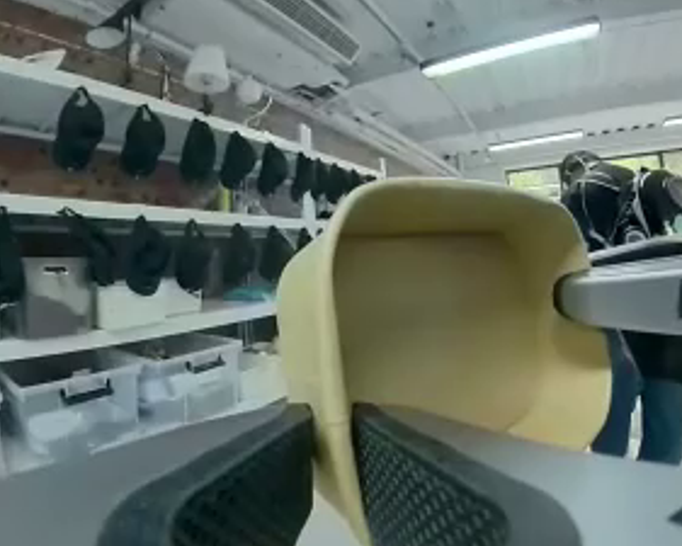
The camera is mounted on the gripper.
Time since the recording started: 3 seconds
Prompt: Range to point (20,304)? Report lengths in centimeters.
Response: 85.6cm

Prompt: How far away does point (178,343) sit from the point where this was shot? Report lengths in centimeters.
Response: 151.1cm

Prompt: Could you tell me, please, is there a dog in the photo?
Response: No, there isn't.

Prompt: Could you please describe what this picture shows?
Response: A gripper holds the edge of a pale yellow, open container in a room with white shelves, hanging black caps and clear storage bins, while another gripper touches its right side.

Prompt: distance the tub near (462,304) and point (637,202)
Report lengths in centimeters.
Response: 148.4cm

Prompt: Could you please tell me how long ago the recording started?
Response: The recording started 3 seconds ago.

